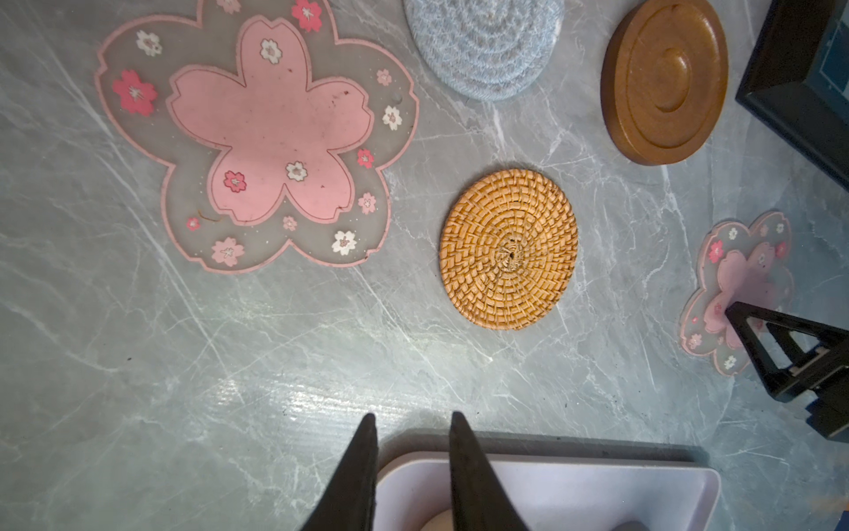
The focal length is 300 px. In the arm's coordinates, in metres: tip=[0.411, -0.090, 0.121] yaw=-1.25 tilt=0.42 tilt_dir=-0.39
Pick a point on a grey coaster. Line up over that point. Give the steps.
Grey coaster: at (484, 43)
Spot straight below the gripper: (370, 319)
Gap right in the picture ≈ 0.071 m
Gap up in the picture ≈ 0.159 m
Picture right, in the arm's axes = (cos(yaw), sin(yaw)) = (cos(-1.25), sin(-1.25)) = (0.315, -0.949)
Picture up, in the arm's axes = (-sin(yaw), cos(yaw)) = (0.949, 0.315)
Move = gap right × picture right + gap up × picture up = 0.071 × (0.315, -0.949) + 0.159 × (0.949, 0.315) = (0.173, -0.017) m
Goal = tip + move = (0.411, -0.090) + (0.173, -0.017) = (0.584, -0.107) m
Distance to move = √(0.173² + (-0.017)²) = 0.174 m
Lined up before the move (within 0.02 m)? 0.174 ≥ 0.02, so no
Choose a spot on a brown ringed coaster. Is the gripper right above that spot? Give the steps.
Brown ringed coaster: at (664, 71)
Spot straight below the gripper: (370, 319)
Gap right in the picture ≈ 0.216 m
Gap up in the picture ≈ 0.160 m
Picture right, in the arm's axes = (cos(yaw), sin(yaw)) = (cos(-1.25), sin(-1.25)) = (0.315, -0.949)
Picture up, in the arm's axes = (-sin(yaw), cos(yaw)) = (0.949, 0.315)
Move = gap right × picture right + gap up × picture up = 0.216 × (0.315, -0.949) + 0.160 × (0.949, 0.315) = (0.220, -0.155) m
Goal = tip + move = (0.411, -0.090) + (0.220, -0.155) = (0.631, -0.245) m
Distance to move = √(0.220² + (-0.155)²) = 0.269 m
Lined up (within 0.02 m)? 0.269 ≥ 0.02, so no
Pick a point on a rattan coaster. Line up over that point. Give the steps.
Rattan coaster: at (508, 249)
Spot straight below the gripper: (370, 319)
Gap right in the picture ≈ 0.096 m
Gap up in the picture ≈ 0.041 m
Picture right, in the arm's axes = (cos(yaw), sin(yaw)) = (cos(-1.25), sin(-1.25)) = (0.315, -0.949)
Picture up, in the arm's axes = (-sin(yaw), cos(yaw)) = (0.949, 0.315)
Move = gap right × picture right + gap up × picture up = 0.096 × (0.315, -0.949) + 0.041 × (0.949, 0.315) = (0.069, -0.078) m
Goal = tip + move = (0.411, -0.090) + (0.069, -0.078) = (0.480, -0.168) m
Distance to move = √(0.069² + (-0.078)²) = 0.104 m
Lined up before the move (within 0.02 m)? 0.104 ≥ 0.02, so no
